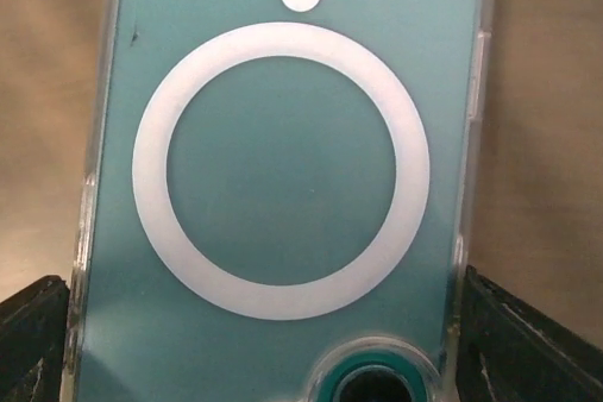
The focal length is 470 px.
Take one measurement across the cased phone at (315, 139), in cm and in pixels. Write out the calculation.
True size ≈ 7.8 cm
Opposite edges: (96, 119), (475, 154)
Size in pixels = sqrt((475 - 96)^2 + (154 - 119)^2) = 381 px
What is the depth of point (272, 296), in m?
0.085
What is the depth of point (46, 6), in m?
0.108
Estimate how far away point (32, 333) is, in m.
0.075
